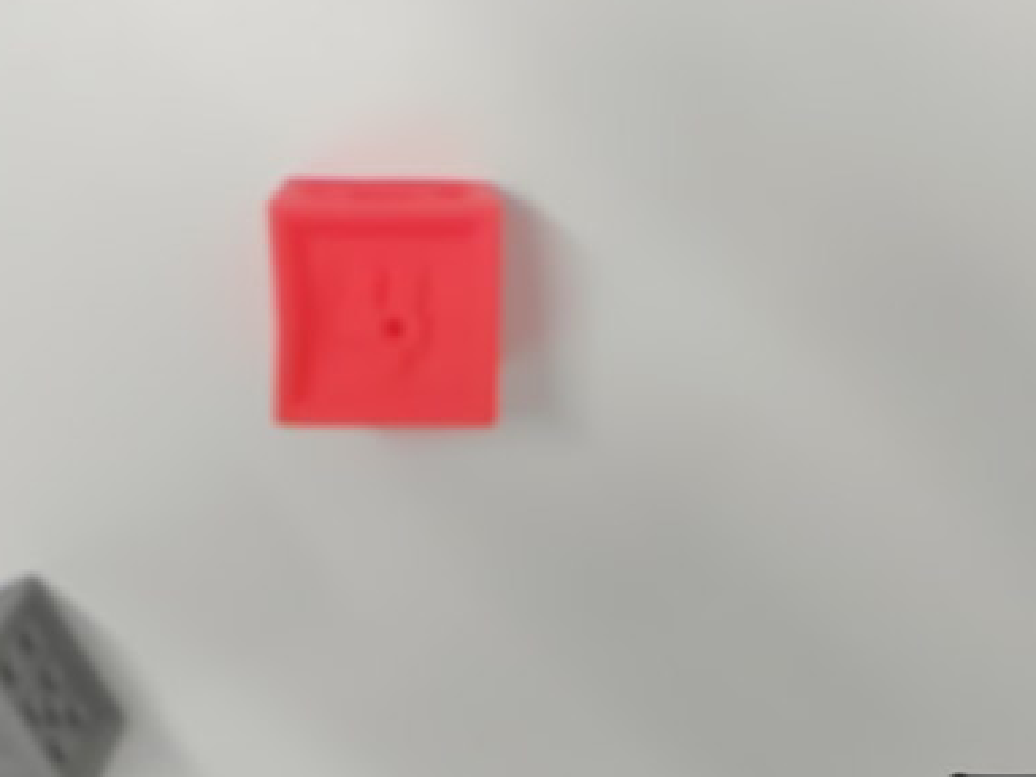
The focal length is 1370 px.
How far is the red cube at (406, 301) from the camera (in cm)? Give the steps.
Actual size ~ 5.2 cm
Endpoints: (277, 301), (499, 301)
Size in the image = 499 - 277 = 222 px
Distance = focal length * actual size / size in the image = 1370 * 5.2 / 222 = 32.1 cm
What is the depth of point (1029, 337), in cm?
37.7
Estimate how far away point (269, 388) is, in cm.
38.0
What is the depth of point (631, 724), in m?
0.410
